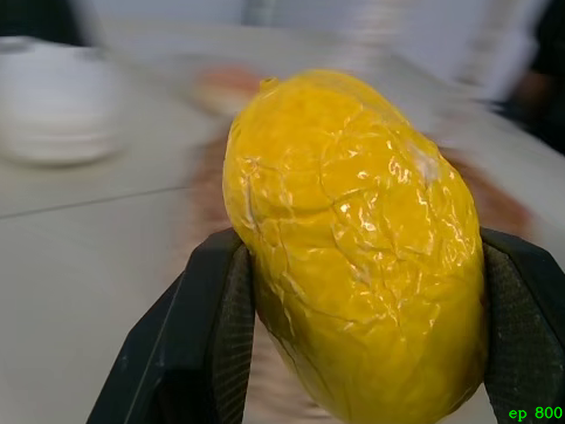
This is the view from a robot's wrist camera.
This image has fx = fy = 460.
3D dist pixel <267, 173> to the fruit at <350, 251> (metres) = 0.02
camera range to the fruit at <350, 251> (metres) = 0.08
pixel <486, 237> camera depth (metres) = 0.08
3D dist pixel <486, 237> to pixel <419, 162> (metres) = 0.02
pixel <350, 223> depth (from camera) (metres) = 0.08
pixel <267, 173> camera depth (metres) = 0.08
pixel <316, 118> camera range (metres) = 0.08
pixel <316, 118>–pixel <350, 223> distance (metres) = 0.02
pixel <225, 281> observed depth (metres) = 0.07
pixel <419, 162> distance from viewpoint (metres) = 0.08
